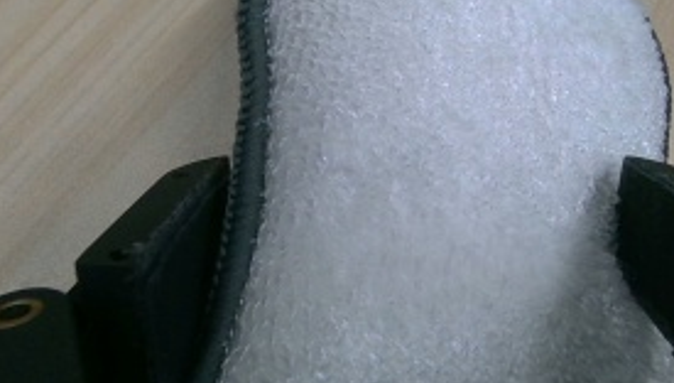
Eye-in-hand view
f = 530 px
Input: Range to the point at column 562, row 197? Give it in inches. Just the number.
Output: 3.4
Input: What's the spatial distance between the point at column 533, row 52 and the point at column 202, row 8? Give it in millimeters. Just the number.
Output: 77
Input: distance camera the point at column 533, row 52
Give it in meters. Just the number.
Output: 0.094
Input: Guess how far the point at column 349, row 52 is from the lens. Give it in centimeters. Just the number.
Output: 8.7
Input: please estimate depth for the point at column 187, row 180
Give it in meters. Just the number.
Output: 0.084
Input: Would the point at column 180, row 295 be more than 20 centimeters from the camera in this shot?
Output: No.
